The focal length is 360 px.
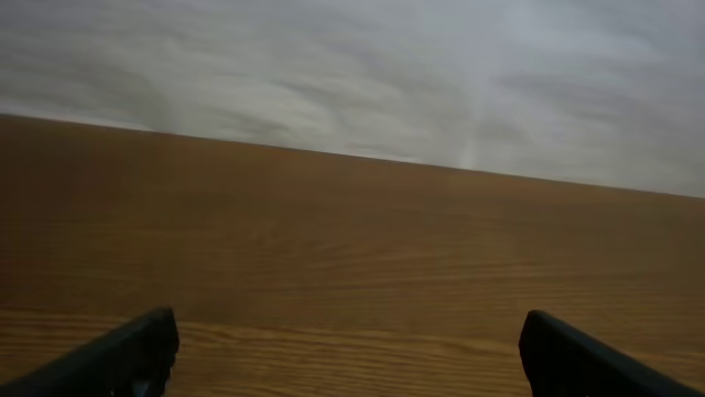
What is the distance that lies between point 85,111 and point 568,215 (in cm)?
80.4

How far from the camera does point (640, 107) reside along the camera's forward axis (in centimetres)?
61.5

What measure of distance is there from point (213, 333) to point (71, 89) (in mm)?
520

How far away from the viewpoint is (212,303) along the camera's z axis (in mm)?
314

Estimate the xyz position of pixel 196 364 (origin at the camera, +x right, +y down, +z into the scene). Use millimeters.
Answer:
(-110, 122, 263)

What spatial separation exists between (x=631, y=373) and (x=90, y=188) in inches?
20.79

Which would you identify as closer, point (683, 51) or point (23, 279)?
point (23, 279)

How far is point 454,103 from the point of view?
23.74 inches

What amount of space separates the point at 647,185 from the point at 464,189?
41.1 centimetres

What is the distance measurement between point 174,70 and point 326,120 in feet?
0.83

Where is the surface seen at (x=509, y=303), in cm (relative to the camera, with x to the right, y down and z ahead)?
(17.1, 10.8, 36.8)

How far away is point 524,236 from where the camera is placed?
0.49 meters

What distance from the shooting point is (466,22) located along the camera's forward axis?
543 mm

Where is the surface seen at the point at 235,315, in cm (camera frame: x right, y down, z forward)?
(-9.4, 10.0, 30.6)

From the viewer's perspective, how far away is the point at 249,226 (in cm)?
42.0

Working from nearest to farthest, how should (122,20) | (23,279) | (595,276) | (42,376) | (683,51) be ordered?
(42,376) < (23,279) < (595,276) < (122,20) < (683,51)

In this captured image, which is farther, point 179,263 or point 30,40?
point 30,40

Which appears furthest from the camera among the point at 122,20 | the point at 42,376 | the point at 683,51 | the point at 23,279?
the point at 683,51

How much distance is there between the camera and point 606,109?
0.62 metres

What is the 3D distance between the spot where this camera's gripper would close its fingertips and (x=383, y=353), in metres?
0.22

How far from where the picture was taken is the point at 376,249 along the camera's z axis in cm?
41.6

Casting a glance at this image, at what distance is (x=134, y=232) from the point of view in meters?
0.38

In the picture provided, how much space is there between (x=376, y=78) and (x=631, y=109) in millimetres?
453

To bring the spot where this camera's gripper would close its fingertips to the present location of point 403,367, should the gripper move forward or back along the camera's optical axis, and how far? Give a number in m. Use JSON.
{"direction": "forward", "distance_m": 0.189}

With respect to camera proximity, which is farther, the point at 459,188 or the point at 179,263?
the point at 459,188

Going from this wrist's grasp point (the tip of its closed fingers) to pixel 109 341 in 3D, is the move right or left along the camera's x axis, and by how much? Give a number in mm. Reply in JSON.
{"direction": "left", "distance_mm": 51}

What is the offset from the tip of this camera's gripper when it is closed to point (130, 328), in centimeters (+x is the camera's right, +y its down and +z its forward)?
(-5.0, -0.6, -1.4)
